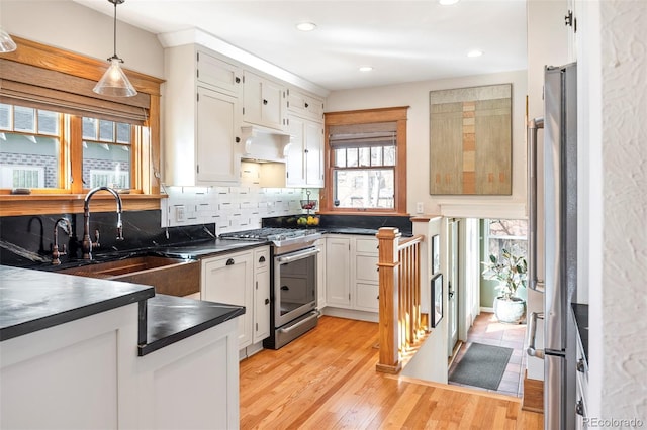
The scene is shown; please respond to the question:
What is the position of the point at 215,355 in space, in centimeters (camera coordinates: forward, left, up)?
(147, 35, -45)

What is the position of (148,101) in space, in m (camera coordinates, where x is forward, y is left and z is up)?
(3.49, 1.34, 0.87)

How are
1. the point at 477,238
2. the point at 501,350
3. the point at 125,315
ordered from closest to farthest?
the point at 125,315
the point at 501,350
the point at 477,238

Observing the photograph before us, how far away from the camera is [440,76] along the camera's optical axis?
4.79 m

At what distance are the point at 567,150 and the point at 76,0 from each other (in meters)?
2.93

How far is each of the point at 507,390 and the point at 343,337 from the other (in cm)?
176

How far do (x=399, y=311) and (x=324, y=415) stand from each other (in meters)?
1.19

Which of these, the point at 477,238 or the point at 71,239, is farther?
the point at 477,238

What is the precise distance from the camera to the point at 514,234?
6645 mm

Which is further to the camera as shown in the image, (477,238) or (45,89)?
(477,238)

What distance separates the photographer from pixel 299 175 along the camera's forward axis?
16.3ft

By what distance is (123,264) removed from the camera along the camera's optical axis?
311cm

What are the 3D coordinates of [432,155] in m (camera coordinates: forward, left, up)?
(4.94, -1.18, 0.64)

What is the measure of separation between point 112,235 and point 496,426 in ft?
9.08

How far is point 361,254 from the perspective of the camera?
15.9 ft

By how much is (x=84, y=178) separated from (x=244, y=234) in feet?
5.19

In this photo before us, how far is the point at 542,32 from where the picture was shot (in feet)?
8.86

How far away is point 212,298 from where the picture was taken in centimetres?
329

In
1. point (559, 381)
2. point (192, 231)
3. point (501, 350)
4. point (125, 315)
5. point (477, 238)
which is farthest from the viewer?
point (477, 238)

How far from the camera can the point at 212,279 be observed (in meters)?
3.28

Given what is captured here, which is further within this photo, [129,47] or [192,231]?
[192,231]

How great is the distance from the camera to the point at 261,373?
11.1 ft

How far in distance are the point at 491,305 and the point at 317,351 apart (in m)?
4.04
